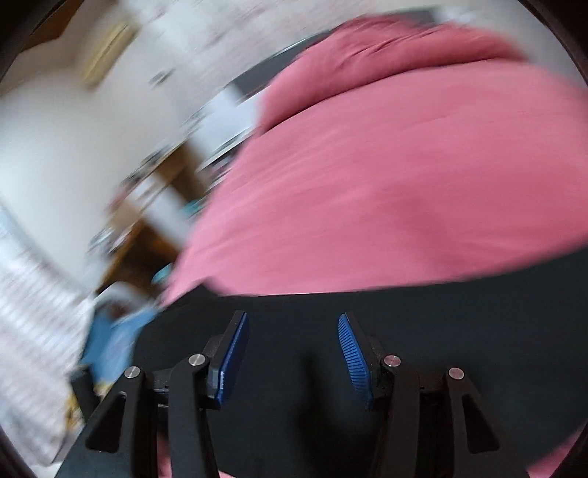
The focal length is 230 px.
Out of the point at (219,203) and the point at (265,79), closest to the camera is the point at (219,203).
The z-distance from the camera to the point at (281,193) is 17.3 inches.
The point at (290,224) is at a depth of 14.0 inches.
